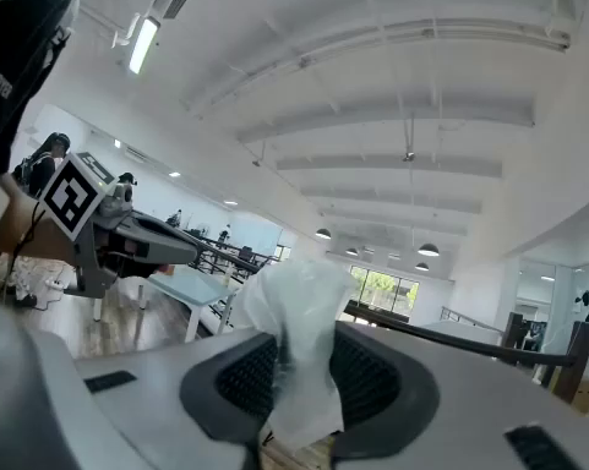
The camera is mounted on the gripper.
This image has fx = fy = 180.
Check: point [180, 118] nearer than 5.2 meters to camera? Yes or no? Yes
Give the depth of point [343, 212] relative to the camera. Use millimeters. About 6065 millimeters
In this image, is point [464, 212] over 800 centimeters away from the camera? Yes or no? No
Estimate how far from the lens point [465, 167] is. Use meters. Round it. About 2.40 meters
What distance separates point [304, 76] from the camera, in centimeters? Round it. About 207 centimeters
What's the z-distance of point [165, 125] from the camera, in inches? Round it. About 140 inches
